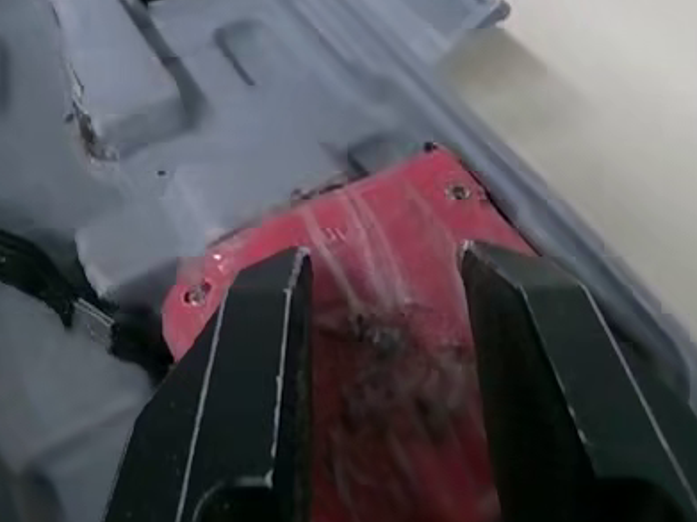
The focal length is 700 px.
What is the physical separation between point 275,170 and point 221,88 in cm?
2.6

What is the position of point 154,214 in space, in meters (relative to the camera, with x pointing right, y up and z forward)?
(-0.034, 0.008, 0.118)

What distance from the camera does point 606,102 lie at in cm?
14.1

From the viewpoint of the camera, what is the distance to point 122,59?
0.140 meters

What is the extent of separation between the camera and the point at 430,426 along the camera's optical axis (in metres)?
0.096

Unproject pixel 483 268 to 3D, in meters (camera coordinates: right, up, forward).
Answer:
(0.018, -0.001, 0.092)

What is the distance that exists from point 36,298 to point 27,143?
3.7 cm

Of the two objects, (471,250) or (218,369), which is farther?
(471,250)

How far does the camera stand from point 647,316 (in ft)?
0.334

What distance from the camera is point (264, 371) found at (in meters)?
0.067

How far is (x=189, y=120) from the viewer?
13.4cm

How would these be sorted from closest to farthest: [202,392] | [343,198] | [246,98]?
[202,392]
[343,198]
[246,98]

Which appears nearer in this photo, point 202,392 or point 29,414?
point 202,392

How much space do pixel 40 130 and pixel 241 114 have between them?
4.0 cm

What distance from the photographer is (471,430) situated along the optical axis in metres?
0.096

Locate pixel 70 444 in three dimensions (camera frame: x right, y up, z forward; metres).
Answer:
(-0.041, -0.027, 0.101)

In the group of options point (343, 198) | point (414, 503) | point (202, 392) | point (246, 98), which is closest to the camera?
point (202, 392)

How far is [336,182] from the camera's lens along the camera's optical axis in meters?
0.121

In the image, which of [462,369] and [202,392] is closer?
[202,392]

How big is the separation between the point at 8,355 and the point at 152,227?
0.031 meters

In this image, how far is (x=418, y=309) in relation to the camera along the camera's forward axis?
0.337 feet

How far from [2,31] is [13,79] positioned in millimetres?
17

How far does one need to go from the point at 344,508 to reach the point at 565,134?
0.084 metres
